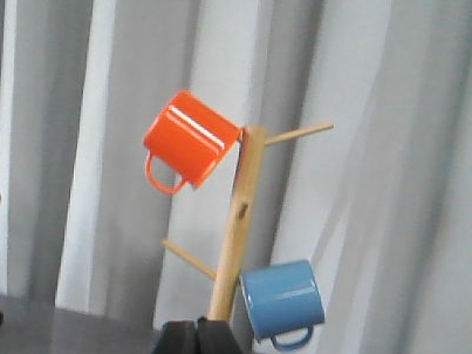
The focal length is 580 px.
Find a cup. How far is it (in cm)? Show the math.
Location: (189, 136)
Edge pixels: (154, 122), (212, 169)
Size in the image = √((212 − 154)² + (169 − 122)²) = 75 px
Physical size ≈ 6.7 cm
Depth = focal length × physical size / size in the image = 580 × 6.7 / 75 = 51.8 cm
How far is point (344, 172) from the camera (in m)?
0.647
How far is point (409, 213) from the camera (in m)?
0.664
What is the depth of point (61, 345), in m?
0.670
